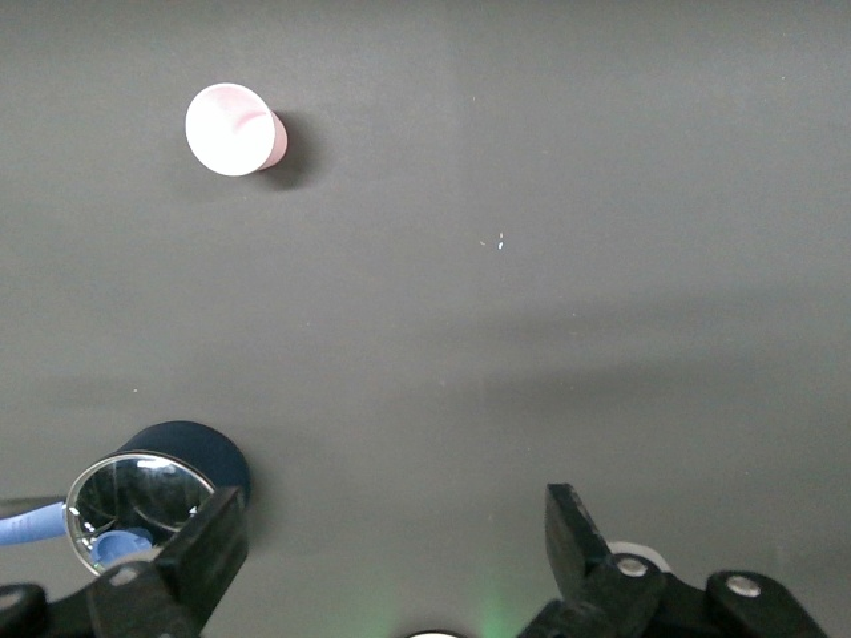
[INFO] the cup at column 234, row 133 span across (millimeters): 81
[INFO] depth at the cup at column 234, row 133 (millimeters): 468
